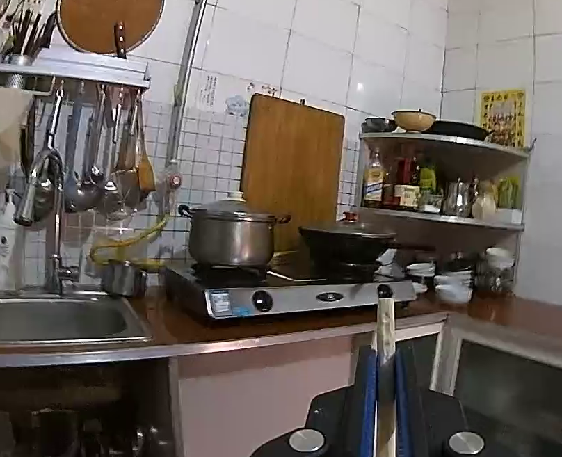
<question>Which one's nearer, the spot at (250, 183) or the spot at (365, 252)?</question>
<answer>Going with the spot at (365, 252).</answer>
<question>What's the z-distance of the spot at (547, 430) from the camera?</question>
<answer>Depth: 1.00 m.</answer>
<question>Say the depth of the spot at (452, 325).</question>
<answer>Around 1.32 m.</answer>
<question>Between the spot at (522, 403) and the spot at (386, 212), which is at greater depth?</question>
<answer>Farther: the spot at (386, 212)</answer>
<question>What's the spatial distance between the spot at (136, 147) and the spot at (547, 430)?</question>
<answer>I get 1.55 m.</answer>
